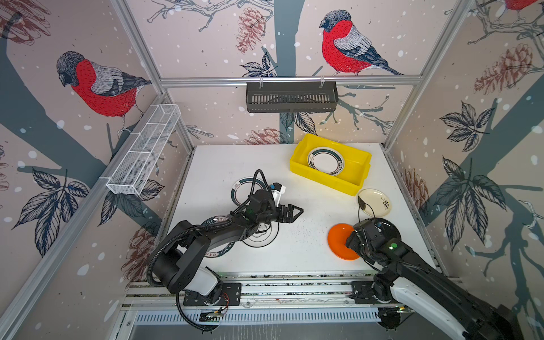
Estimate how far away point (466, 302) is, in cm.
44.8
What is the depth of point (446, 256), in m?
0.848
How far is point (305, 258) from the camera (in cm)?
83.2
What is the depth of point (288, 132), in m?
1.236
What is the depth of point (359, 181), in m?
0.964
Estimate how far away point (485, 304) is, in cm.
43.9
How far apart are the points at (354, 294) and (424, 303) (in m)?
0.240
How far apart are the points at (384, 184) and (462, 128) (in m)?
0.405
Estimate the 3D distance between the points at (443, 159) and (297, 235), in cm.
67.6
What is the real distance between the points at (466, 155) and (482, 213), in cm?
19.9
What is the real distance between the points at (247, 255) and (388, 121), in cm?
102.6
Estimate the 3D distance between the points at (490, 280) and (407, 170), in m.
0.551
